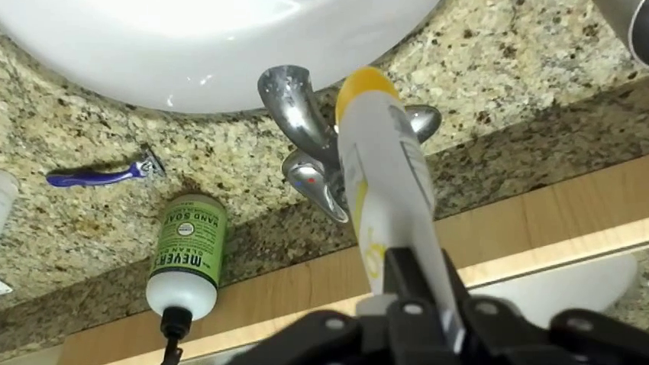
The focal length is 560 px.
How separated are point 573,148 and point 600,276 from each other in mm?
323

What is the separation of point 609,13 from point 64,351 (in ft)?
2.11

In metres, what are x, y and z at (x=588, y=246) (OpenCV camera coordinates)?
(0.193, 0.047, 0.411)

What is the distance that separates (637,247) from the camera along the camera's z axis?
0.40 m

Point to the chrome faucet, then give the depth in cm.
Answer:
(295, 111), 41.2 cm

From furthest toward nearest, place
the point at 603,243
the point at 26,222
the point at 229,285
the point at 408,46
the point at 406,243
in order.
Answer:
the point at 26,222, the point at 229,285, the point at 408,46, the point at 603,243, the point at 406,243

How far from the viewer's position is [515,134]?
50.6 cm

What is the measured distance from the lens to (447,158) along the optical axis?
1.740 feet

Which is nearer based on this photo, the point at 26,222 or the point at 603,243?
the point at 603,243

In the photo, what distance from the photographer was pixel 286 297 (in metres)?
0.52

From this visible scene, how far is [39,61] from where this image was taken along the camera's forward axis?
0.50 metres

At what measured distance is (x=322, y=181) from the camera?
40.3cm

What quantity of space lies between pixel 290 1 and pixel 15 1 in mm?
226

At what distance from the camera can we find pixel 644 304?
0.75m

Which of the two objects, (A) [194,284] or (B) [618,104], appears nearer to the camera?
(B) [618,104]

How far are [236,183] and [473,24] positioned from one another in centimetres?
27.6

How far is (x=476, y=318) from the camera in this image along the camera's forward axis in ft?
0.41

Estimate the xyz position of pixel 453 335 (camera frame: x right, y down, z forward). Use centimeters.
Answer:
(3.0, 3.5, 12.7)

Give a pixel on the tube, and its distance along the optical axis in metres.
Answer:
[382, 164], 0.191 metres
